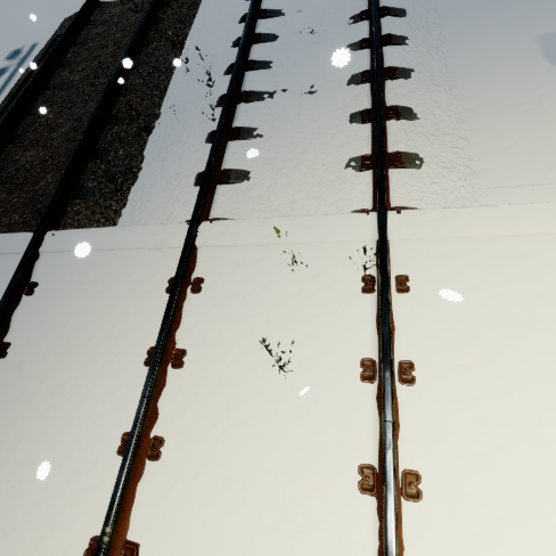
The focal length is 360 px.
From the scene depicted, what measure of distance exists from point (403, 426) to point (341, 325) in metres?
0.95

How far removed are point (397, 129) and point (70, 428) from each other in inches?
190

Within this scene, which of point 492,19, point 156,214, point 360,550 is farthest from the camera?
point 492,19

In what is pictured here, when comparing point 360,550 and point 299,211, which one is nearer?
point 360,550

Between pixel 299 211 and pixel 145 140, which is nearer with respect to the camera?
pixel 299 211

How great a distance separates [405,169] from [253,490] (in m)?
3.53

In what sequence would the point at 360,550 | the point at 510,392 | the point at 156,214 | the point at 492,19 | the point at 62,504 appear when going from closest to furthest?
the point at 360,550 → the point at 510,392 → the point at 62,504 → the point at 156,214 → the point at 492,19

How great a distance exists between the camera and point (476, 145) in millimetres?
4270

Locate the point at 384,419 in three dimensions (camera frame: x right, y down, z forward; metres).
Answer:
(0.79, 1.05, 2.72)

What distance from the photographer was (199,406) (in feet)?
10.7

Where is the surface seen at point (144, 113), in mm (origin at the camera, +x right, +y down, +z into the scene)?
(-2272, -2789, 6113)

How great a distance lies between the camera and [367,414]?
2915 mm

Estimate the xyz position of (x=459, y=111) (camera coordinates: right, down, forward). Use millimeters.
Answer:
(2233, -2055, 4506)

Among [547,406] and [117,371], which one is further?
[117,371]

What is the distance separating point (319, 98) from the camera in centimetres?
506

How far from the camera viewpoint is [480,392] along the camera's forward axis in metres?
2.81

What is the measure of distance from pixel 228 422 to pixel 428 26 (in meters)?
6.11

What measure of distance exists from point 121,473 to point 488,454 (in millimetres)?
2812

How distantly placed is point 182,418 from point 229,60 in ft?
18.6

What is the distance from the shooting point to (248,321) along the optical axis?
11.7ft

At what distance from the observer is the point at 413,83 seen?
4799 mm

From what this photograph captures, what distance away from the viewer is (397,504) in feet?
8.12

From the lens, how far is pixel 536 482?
2487 mm
